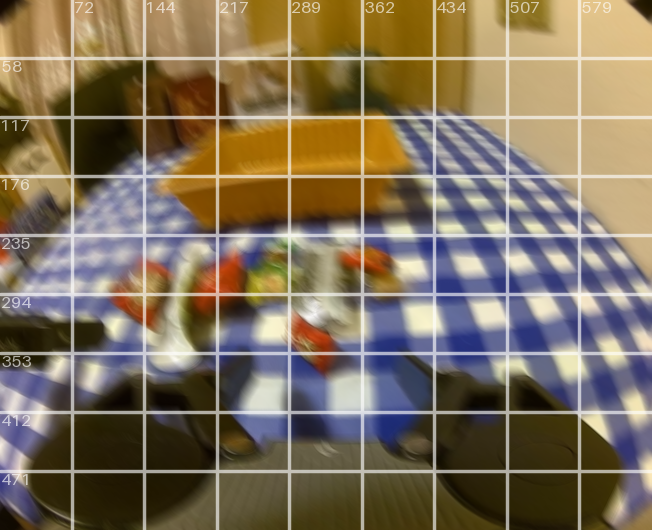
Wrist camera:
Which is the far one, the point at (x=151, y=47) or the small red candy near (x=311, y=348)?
The point at (x=151, y=47).
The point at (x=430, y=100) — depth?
About 620 millimeters.
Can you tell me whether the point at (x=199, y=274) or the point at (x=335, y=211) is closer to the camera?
The point at (x=199, y=274).
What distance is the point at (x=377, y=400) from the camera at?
About 174 millimeters.
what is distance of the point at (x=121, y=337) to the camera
About 227 millimeters.
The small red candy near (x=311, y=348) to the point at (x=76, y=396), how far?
About 210 millimeters.
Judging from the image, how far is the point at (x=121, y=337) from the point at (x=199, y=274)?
About 96 millimeters.
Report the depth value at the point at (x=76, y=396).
About 181 millimeters.
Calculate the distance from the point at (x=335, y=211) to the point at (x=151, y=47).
About 1620 millimeters.
